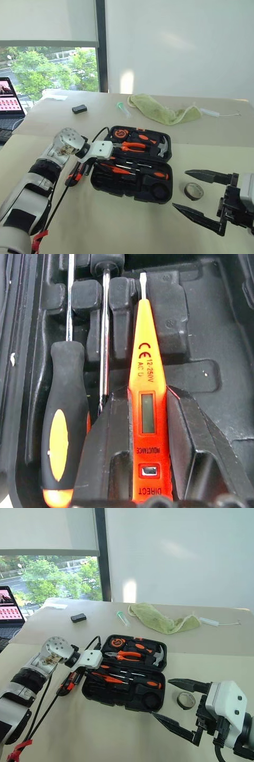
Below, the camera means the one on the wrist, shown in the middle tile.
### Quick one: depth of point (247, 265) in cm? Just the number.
11.1

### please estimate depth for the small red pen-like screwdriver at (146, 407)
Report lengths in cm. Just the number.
8.9

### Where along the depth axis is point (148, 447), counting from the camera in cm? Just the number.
8.5

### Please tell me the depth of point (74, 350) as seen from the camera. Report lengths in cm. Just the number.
11.0

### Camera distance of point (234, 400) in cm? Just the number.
10.9

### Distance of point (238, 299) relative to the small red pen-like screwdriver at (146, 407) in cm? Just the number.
8.5

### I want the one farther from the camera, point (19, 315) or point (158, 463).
point (19, 315)

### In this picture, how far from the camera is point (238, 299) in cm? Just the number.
11.7

